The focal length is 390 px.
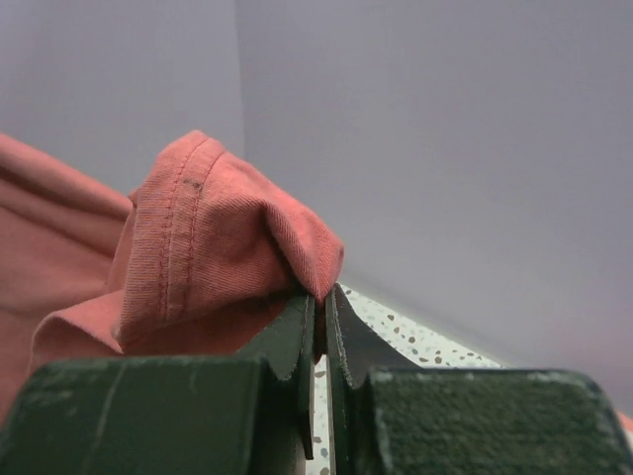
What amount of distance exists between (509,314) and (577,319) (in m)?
0.116

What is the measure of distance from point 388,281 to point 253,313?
0.825 metres

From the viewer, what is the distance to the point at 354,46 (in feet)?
2.442

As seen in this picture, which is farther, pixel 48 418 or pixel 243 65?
pixel 243 65

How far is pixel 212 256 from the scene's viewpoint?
0.380 feet

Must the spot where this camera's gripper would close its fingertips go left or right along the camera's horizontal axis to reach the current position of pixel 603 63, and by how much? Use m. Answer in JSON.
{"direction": "right", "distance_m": 0.380}

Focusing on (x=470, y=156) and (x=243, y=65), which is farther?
(x=243, y=65)

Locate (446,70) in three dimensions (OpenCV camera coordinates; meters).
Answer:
(0.207, -0.292, 0.654)

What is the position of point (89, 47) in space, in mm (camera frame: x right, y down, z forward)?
(-432, -359, 706)

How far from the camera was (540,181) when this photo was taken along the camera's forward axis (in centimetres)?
63.4

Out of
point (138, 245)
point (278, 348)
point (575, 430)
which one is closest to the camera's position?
point (575, 430)

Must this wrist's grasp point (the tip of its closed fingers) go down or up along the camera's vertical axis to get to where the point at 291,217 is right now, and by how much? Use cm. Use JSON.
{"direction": "up", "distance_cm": 2.7}

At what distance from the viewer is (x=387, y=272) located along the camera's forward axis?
93.0 cm

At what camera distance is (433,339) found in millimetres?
849

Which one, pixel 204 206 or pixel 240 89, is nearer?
pixel 204 206

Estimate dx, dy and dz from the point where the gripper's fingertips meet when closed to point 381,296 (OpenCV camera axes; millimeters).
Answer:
(142, 112, 814)

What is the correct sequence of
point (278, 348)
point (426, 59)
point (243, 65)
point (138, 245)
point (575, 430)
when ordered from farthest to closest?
point (243, 65), point (426, 59), point (138, 245), point (278, 348), point (575, 430)

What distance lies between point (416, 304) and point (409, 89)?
474 mm

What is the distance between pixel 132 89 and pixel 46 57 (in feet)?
0.503

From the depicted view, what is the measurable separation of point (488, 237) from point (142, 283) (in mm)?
720

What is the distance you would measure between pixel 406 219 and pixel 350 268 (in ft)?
0.770

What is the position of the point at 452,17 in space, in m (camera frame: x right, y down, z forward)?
(0.203, -0.359, 0.610)

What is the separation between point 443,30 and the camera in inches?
24.74

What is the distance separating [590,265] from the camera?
639 millimetres

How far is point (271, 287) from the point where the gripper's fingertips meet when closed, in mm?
25

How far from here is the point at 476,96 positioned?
25.24 inches

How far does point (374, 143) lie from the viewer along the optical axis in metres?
0.808
